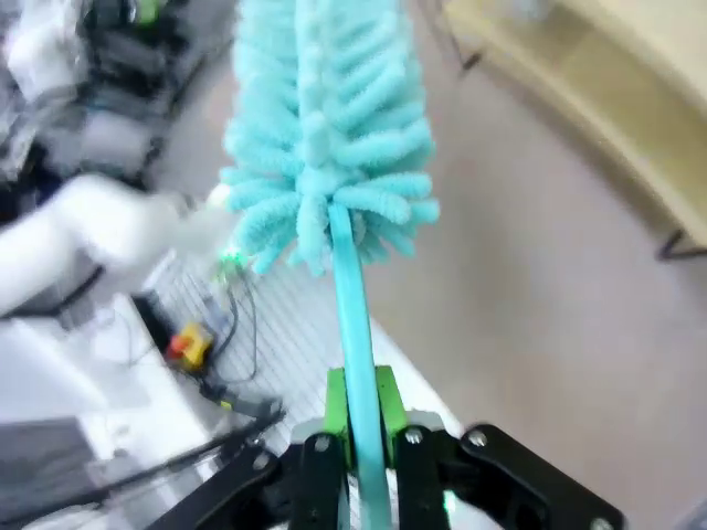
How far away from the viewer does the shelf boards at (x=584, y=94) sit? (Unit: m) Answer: approx. 0.335 meters
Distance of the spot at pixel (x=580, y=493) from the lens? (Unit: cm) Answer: approx. 7.2 centimeters
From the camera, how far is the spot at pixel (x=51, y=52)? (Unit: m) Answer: approx. 1.387 meters
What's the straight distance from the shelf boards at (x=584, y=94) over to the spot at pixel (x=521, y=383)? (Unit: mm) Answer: approx. 384 millimeters
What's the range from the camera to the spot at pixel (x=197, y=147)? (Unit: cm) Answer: approx. 207.5 centimeters
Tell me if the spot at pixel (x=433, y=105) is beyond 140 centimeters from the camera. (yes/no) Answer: no
